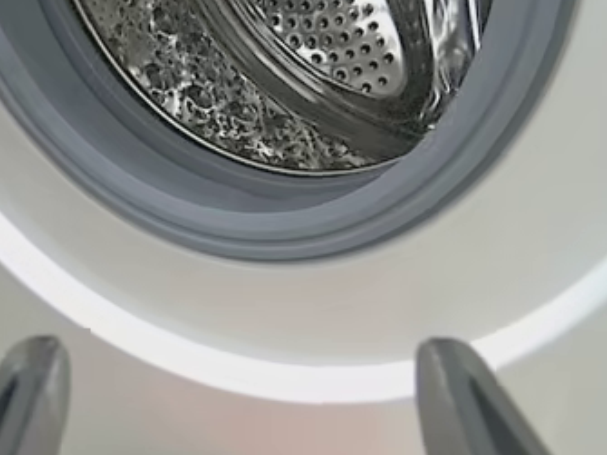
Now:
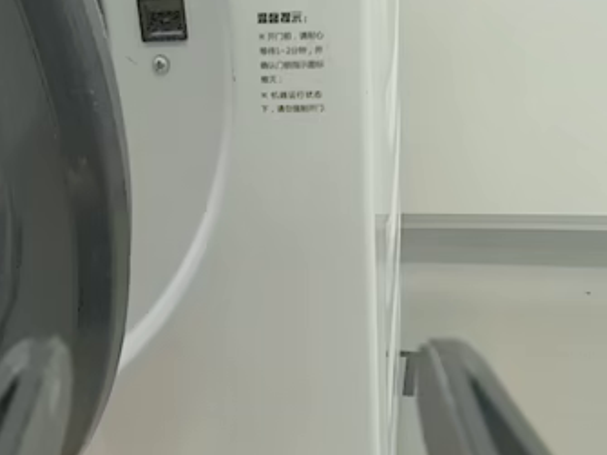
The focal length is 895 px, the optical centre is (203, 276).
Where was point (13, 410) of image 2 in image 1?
on the gripper
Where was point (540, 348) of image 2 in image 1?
out of view
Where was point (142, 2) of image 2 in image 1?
out of view
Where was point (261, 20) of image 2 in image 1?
out of view
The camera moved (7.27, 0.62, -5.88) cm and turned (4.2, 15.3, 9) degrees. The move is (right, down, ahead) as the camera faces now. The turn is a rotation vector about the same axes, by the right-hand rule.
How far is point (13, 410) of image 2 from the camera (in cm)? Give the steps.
Match in image 1: it moves with the camera, so can't triangulate
Estimated depth: about 8.9 cm
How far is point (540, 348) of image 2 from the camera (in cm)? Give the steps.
Match in image 1: out of view, so can't triangulate
Estimated depth: about 91.0 cm
